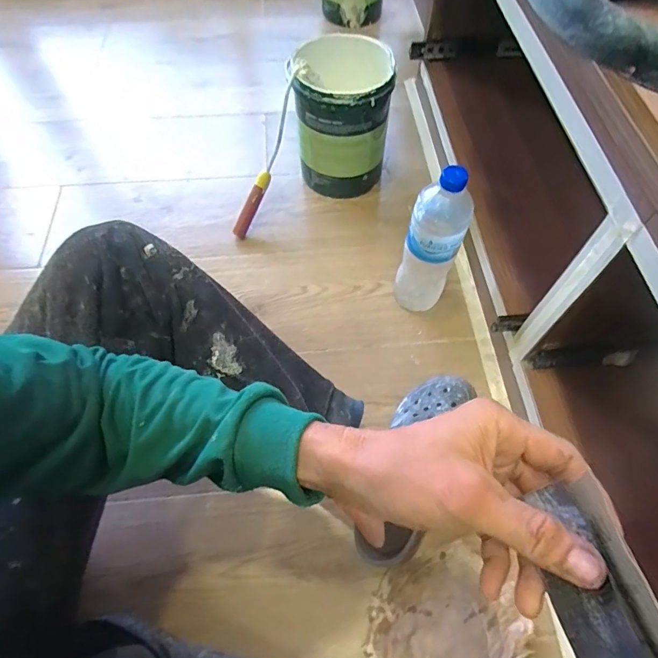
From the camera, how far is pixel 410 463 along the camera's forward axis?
0.700 ft

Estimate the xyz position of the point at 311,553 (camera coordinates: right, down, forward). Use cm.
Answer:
(-2.2, 28.8, 54.5)

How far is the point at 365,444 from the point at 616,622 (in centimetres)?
13.3

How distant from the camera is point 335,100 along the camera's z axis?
678 mm

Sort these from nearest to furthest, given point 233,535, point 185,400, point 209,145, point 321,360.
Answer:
1. point 185,400
2. point 233,535
3. point 321,360
4. point 209,145

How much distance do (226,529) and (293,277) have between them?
40.8 centimetres

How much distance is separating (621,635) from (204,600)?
1.595 ft

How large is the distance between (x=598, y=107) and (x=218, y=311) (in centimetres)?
41.8

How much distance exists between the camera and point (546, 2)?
16.31 inches

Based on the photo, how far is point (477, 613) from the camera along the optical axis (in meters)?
0.49

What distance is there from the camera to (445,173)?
51.1cm

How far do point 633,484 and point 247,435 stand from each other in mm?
527

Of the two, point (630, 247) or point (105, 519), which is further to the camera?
point (105, 519)

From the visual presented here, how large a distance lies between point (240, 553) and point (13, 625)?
0.833 ft

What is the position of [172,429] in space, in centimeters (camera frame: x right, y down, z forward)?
(-10.7, 6.9, 29.7)

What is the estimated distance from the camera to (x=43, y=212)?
82.5 cm

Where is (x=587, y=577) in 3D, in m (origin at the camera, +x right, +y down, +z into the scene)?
(0.113, 0.108, 0.181)

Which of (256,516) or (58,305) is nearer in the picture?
(58,305)

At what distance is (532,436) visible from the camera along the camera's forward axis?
0.722 feet

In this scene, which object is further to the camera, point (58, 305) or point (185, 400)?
point (58, 305)

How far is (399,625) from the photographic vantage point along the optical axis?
1.613 ft

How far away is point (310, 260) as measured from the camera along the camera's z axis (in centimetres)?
77.4

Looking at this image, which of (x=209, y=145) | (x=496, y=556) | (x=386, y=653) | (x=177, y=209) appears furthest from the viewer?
(x=209, y=145)
